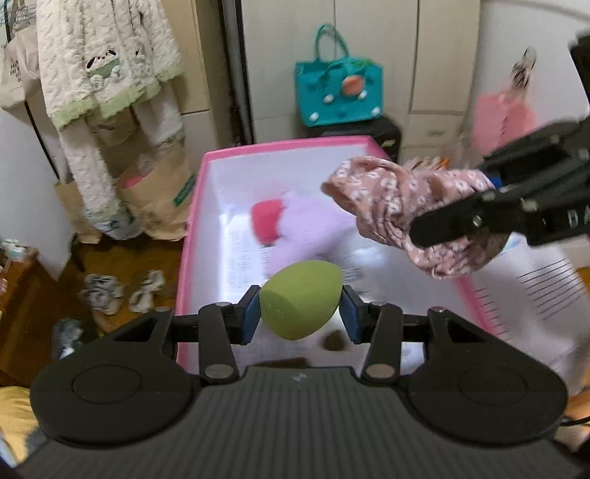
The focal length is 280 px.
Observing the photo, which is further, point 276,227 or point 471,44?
point 471,44

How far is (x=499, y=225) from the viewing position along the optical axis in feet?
0.318

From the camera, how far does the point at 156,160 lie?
3.045 feet

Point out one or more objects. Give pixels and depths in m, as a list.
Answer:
- pink box (191, 235): 0.217 m

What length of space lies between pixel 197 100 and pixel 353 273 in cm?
104.8

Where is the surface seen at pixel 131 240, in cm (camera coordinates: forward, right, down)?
(126.4, -87.5, 6.8)

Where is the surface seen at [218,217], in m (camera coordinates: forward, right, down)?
(0.350, -0.104, -0.013)

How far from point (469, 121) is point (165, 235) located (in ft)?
4.811

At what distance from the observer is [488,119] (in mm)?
857

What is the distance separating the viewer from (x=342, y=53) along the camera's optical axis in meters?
0.869

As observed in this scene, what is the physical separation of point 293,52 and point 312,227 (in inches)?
32.98

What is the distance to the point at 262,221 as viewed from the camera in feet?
1.065

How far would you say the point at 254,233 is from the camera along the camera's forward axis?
0.328 metres

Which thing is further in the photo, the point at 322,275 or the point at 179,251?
the point at 179,251

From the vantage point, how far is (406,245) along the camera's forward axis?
0.450ft

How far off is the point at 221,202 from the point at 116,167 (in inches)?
42.14

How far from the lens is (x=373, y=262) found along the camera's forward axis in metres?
0.290

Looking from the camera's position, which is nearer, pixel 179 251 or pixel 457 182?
pixel 457 182
